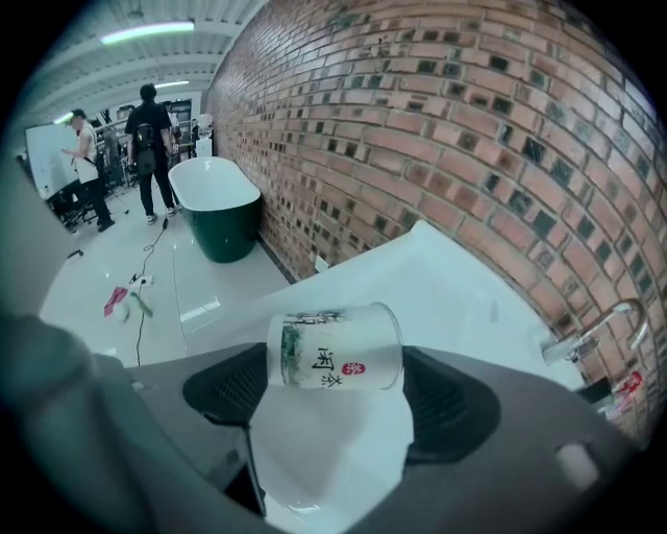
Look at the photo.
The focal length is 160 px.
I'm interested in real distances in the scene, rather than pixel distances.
the point at (472, 350) / the point at (424, 140) distance - 47.0 cm
depth of the point at (402, 241) - 33.0 cm
line length the point at (223, 245) to the point at (471, 307) - 135.8 cm
nearer the camera, the point at (223, 245) or the point at (471, 307) - the point at (471, 307)
